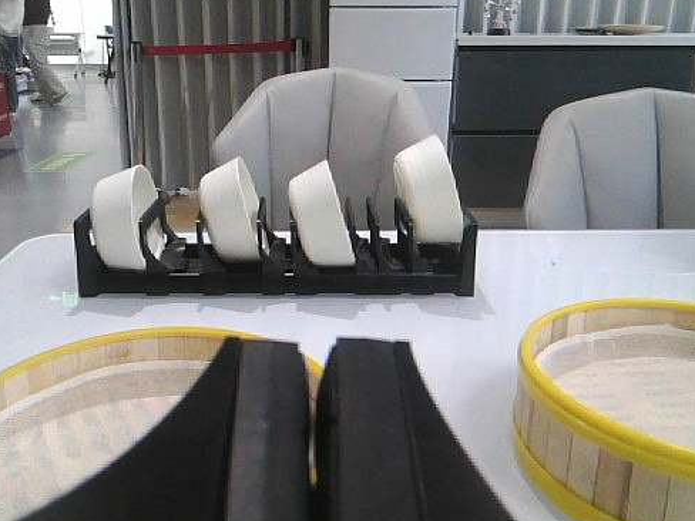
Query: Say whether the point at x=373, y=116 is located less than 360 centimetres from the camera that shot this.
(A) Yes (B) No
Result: A
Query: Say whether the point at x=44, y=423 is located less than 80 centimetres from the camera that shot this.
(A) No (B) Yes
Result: B
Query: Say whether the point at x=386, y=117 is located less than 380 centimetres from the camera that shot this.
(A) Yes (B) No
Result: A
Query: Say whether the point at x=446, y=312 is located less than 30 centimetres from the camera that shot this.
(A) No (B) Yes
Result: A
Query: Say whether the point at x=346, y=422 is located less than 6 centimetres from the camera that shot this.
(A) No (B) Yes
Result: A
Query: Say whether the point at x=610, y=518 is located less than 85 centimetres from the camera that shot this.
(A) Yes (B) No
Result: A
